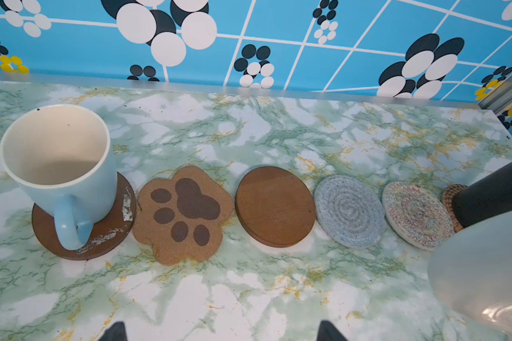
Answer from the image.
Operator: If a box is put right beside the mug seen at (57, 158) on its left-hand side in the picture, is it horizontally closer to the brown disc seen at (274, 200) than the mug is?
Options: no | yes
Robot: no
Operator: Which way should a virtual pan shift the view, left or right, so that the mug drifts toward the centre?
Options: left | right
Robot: left
